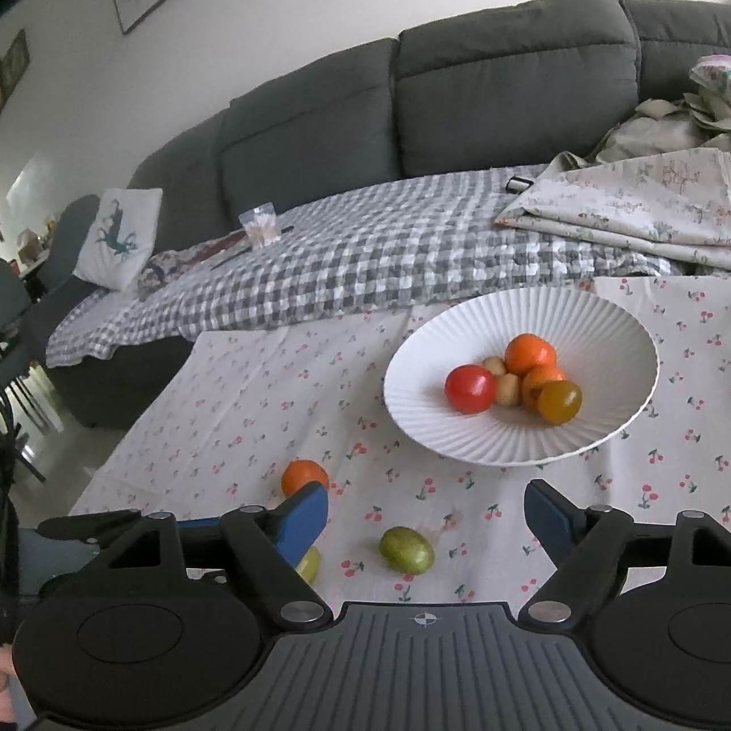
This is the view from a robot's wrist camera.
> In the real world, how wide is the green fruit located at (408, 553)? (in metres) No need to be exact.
0.04 metres
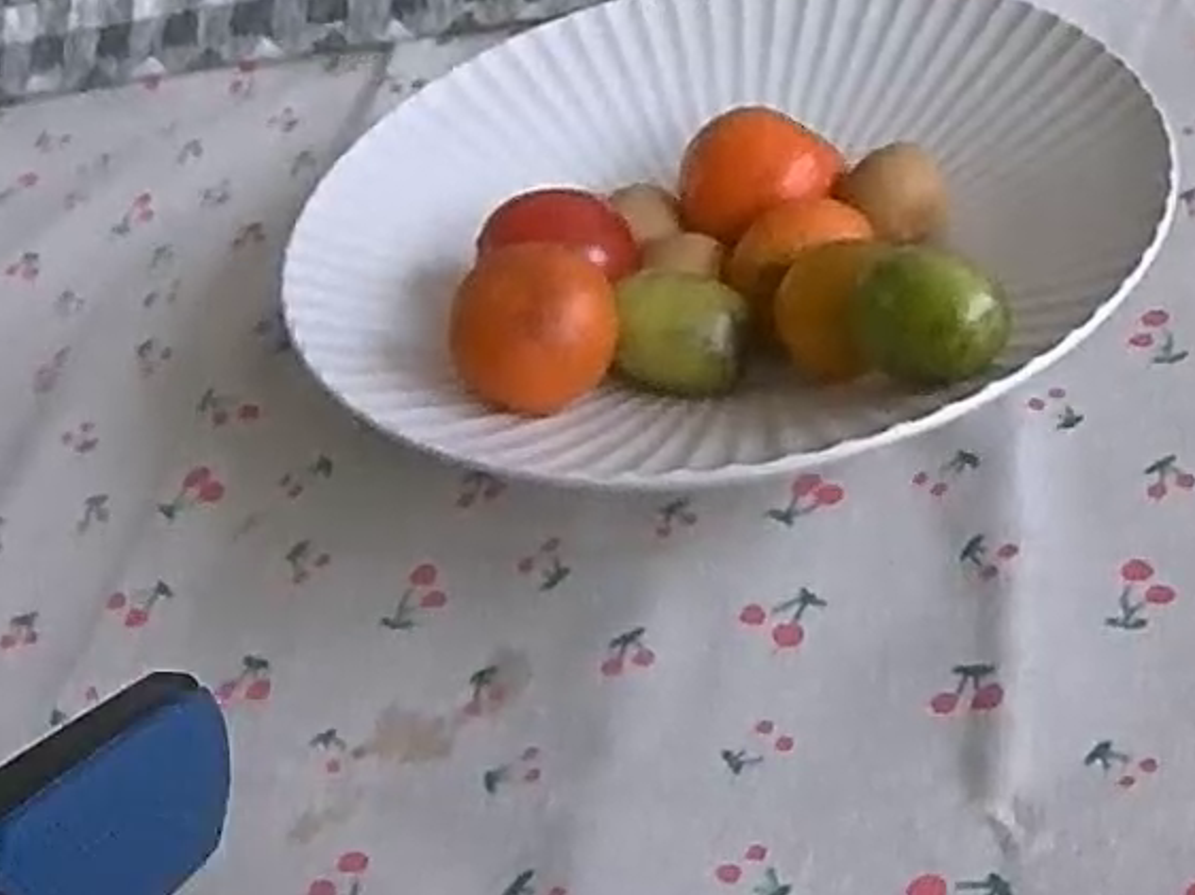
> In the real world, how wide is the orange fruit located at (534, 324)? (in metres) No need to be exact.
0.04 metres
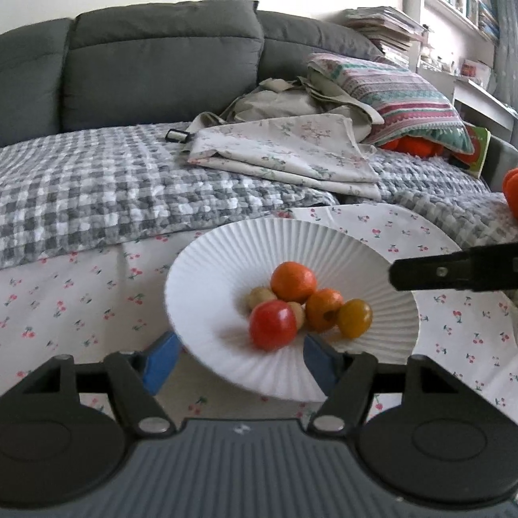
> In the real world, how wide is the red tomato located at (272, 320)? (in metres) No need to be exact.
0.04 metres
